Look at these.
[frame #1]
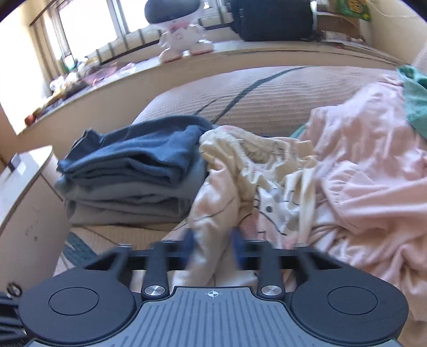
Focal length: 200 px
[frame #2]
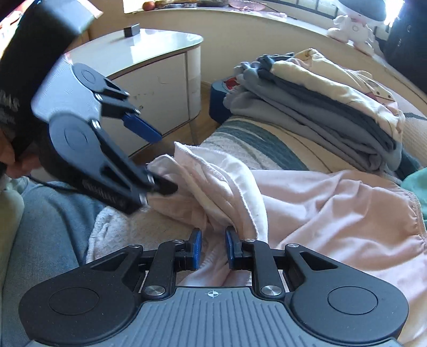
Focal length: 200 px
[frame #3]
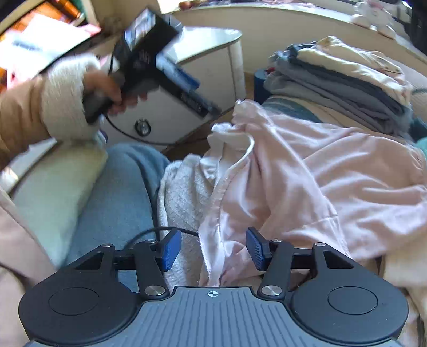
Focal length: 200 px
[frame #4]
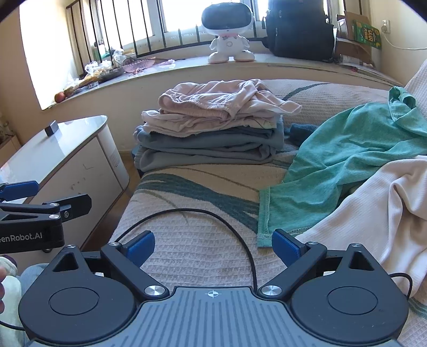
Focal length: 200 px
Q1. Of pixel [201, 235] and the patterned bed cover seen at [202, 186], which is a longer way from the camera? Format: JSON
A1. {"answer": "patterned bed cover seen at [202, 186]"}

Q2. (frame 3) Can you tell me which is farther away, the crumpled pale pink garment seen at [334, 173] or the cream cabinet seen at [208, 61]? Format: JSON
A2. {"answer": "cream cabinet"}

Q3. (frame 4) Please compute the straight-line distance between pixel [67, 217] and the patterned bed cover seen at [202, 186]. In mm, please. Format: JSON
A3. {"answer_mm": 223}

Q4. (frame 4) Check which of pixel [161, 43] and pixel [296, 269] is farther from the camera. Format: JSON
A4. {"answer": "pixel [161, 43]"}

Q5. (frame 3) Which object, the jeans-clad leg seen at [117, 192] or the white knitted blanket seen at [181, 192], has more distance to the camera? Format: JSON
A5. {"answer": "white knitted blanket"}

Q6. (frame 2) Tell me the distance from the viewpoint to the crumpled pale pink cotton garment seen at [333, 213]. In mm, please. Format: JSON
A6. {"answer_mm": 180}

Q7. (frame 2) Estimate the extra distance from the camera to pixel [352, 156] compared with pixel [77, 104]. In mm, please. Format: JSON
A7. {"answer_mm": 133}

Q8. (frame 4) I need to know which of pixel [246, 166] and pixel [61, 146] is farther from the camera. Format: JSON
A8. {"answer": "pixel [61, 146]"}

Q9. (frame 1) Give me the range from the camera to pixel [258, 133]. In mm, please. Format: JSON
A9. {"answer_mm": 324}

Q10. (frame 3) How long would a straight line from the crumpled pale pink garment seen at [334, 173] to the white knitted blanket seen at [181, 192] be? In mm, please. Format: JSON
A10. {"answer_mm": 207}

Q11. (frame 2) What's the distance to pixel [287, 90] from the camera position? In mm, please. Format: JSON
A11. {"answer_mm": 280}

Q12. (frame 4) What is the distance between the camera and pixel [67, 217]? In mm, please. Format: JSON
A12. {"answer_mm": 122}

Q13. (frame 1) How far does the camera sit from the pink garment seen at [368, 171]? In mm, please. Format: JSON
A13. {"answer_mm": 151}

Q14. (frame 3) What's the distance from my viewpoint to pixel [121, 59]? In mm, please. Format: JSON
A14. {"answer_mm": 193}

